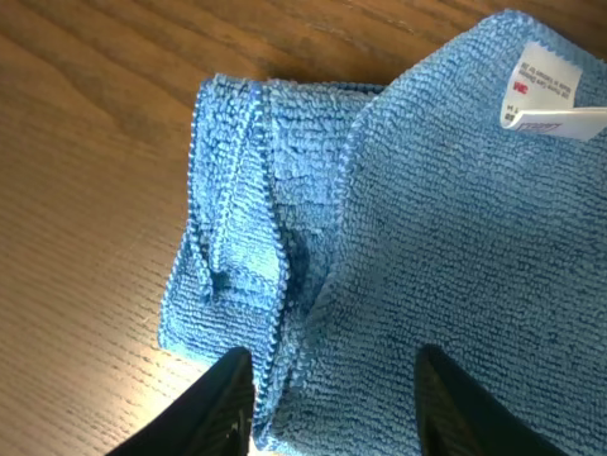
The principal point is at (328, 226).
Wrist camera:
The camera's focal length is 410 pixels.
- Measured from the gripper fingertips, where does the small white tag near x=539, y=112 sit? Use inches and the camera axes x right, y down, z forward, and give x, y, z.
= (2.2, -2.5, 0.5)
